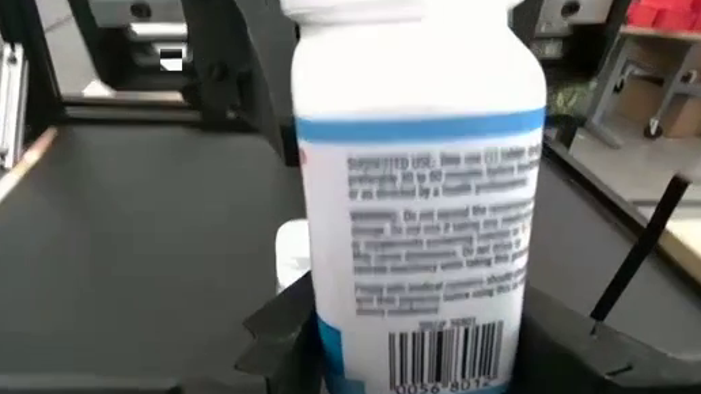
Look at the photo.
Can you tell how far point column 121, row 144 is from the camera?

Around 23in.

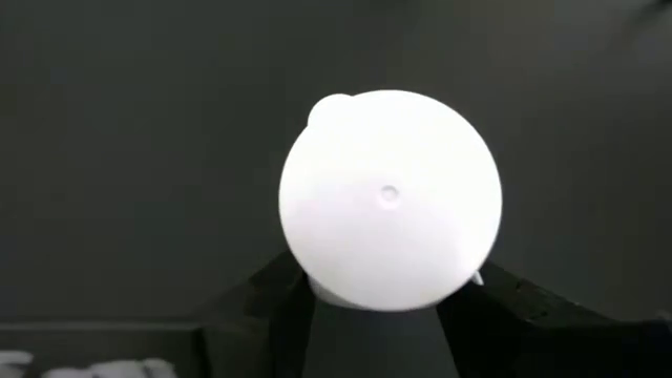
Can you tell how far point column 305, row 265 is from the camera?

Around 3in.

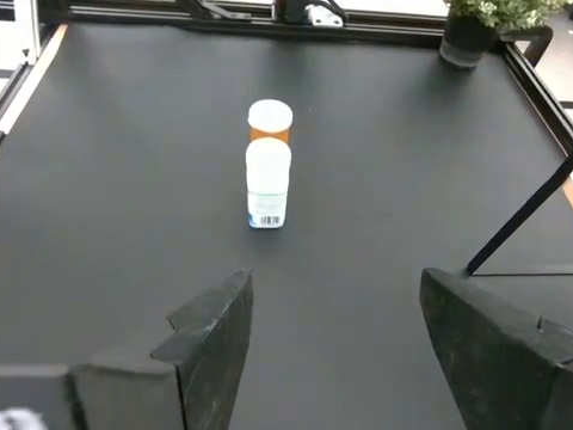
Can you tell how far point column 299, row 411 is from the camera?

Around 12in.

